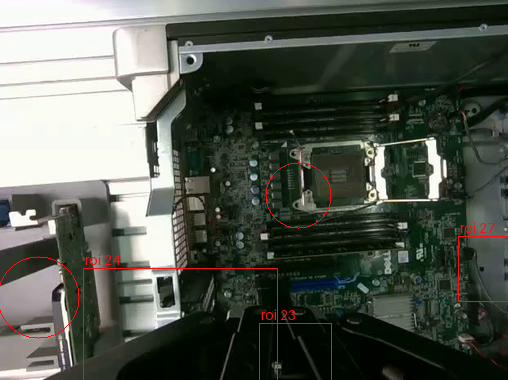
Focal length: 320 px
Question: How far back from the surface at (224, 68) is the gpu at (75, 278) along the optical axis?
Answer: 6.2 cm

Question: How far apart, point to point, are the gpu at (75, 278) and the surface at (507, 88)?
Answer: 50.6 cm

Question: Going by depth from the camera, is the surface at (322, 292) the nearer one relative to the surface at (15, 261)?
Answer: Nope

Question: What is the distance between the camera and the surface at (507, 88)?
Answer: 36.5 cm

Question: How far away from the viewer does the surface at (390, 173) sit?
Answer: 35.3 cm

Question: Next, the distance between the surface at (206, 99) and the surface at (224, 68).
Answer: 10.5 cm

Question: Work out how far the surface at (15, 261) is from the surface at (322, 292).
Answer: 30.6 cm

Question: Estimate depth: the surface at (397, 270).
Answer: 35.6 cm

